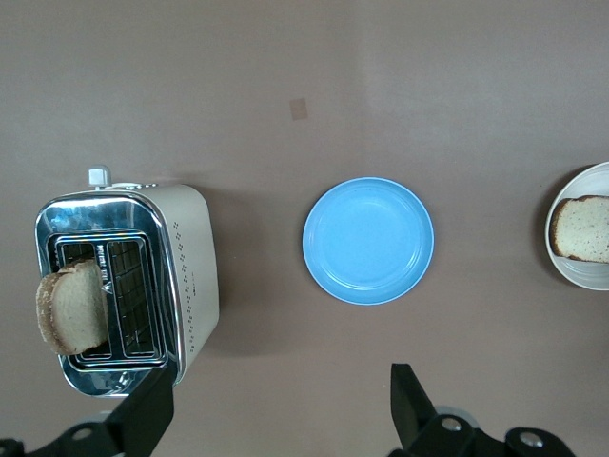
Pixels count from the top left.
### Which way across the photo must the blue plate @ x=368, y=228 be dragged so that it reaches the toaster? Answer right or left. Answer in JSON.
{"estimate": "left"}

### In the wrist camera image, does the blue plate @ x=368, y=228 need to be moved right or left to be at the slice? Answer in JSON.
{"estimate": "left"}

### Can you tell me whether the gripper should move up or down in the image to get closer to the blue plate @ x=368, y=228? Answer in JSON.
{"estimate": "up"}

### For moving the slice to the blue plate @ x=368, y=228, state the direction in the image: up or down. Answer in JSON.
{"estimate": "up"}

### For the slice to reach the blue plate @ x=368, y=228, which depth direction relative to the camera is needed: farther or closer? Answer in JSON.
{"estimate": "farther"}

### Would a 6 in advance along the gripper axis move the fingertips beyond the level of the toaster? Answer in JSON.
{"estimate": false}

